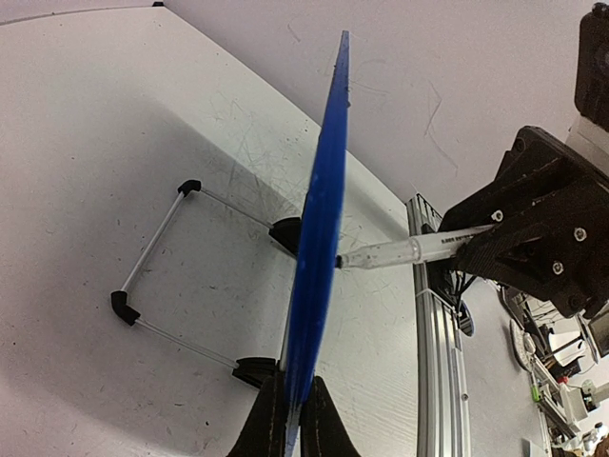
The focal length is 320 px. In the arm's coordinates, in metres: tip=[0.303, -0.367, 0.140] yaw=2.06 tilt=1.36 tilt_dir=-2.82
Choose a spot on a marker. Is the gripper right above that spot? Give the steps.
Marker: at (434, 247)
Spot straight below the gripper: (169, 434)
Error right in the image ≈ 0.025 m
Error up in the image ≈ 0.038 m
Image right, in the arm's axes = (cos(yaw), sin(yaw)) = (cos(2.06), sin(2.06)) = (-0.470, 0.883)
Image up, in the arm's axes = (-sin(yaw), cos(yaw)) = (-0.883, -0.470)
Move = error right · image right + error up · image up = 0.025 · (-0.470, 0.883) + 0.038 · (-0.883, -0.470) = (-0.045, 0.004) m
New position = tip + move = (0.303, -0.367) + (-0.045, 0.004) = (0.258, -0.363) m
Length of the move = √((-0.045)² + 0.004²) = 0.045 m
Lined up (within 0.02 m)? 0.045 ≥ 0.02, so no
